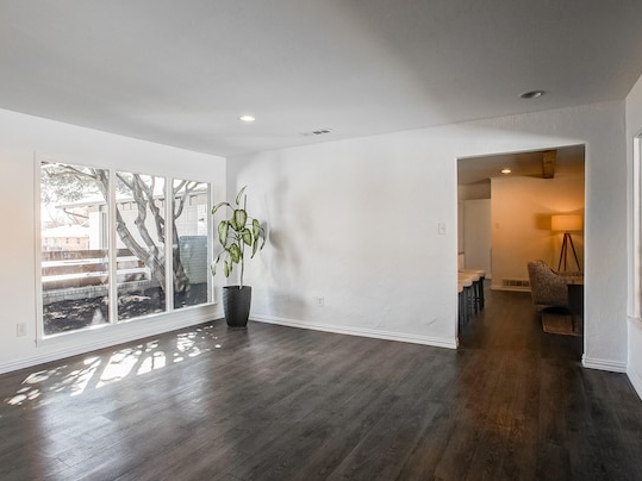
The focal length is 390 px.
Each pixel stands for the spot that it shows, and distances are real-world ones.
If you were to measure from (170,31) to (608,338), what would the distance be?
166 inches

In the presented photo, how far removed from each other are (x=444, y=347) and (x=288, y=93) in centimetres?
302

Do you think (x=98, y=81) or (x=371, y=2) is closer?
(x=371, y=2)

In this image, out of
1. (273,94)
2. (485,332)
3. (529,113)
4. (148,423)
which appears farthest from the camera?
(485,332)

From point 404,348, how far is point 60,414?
10.3 feet

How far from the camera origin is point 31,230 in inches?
144

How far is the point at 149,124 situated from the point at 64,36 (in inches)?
71.5

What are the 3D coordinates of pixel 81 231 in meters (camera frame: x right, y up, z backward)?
(-2.56, 0.10, -4.07)

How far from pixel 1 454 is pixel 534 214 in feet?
28.9

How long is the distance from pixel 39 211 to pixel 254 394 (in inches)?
109

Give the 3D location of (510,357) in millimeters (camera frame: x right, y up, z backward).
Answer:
(1831, -1137, -3926)

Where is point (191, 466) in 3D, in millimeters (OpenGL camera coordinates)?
(-690, -1194, -2066)

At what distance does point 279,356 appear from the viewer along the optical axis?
13.0 feet

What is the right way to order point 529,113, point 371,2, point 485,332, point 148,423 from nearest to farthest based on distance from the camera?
point 371,2, point 148,423, point 529,113, point 485,332

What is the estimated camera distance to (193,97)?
10.5ft

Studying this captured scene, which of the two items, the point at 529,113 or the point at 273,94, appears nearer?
the point at 273,94

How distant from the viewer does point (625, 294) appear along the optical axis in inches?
140

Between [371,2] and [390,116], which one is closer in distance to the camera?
[371,2]

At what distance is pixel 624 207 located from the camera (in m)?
3.54

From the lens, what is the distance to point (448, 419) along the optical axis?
2.62 m

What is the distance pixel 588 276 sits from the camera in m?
3.67

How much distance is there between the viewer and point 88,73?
269 cm

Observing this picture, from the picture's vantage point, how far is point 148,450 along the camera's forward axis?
2.20 m
